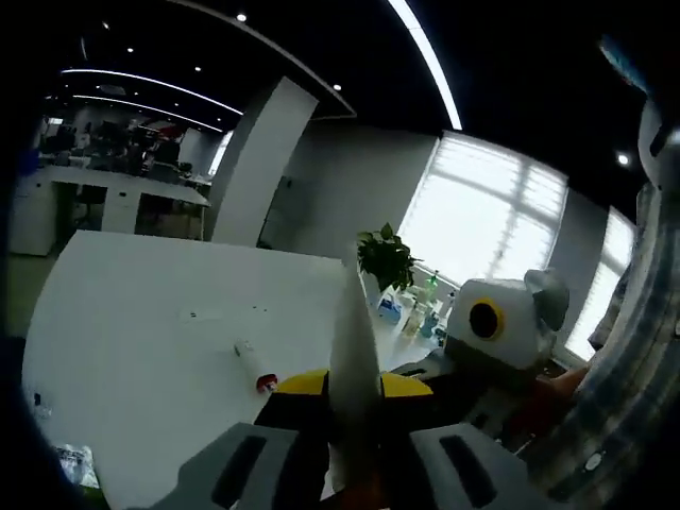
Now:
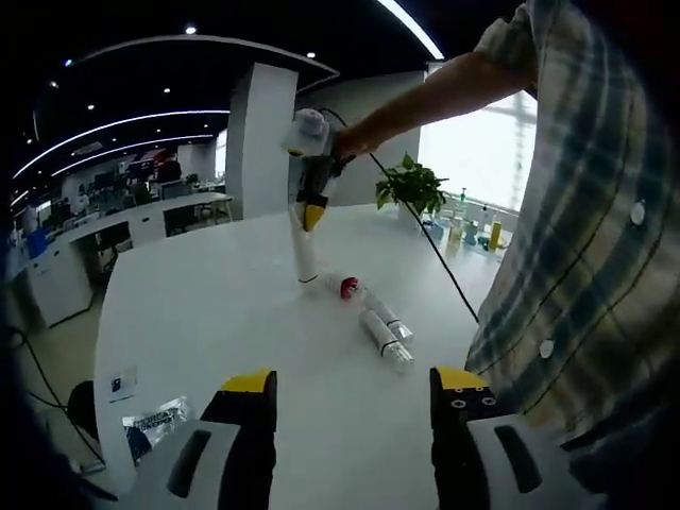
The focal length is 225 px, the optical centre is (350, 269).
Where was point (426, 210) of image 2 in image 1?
[391, 287]
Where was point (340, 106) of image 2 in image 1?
[346, 149]
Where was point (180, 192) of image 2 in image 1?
[167, 178]
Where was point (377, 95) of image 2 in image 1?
[384, 148]
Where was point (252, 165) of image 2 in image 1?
[241, 178]
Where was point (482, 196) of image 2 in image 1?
[455, 277]
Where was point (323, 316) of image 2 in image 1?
[230, 408]
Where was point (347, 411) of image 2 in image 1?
out of view
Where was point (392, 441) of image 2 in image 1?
out of view
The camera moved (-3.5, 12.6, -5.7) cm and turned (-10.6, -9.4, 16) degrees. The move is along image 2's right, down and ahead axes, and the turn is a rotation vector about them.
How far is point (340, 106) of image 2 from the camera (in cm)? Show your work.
In image 1: (346, 149)
Lens distortion: too large to triangulate
Estimated depth ≈ 272.0 cm
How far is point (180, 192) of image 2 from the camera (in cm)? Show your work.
In image 1: (167, 178)
Lens distortion: too large to triangulate
Estimated depth ≈ 242.7 cm
